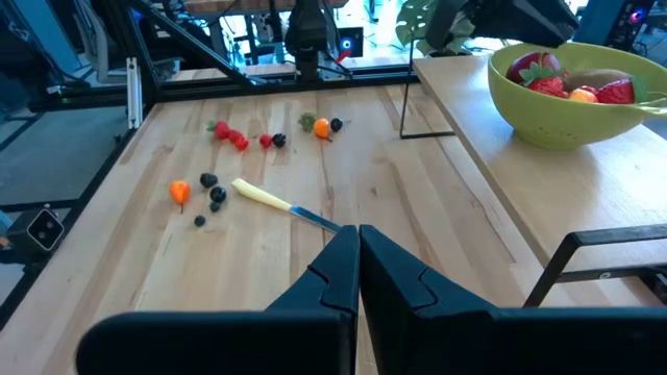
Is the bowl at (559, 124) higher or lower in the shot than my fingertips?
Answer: Higher
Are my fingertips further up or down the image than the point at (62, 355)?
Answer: Up
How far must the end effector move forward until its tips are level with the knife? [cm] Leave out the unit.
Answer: 38.6
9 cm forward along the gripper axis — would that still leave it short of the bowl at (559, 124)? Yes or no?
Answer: Yes
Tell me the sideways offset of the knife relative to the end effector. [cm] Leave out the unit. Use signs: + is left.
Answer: 14.4
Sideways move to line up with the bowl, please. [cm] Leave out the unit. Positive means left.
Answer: -18.3
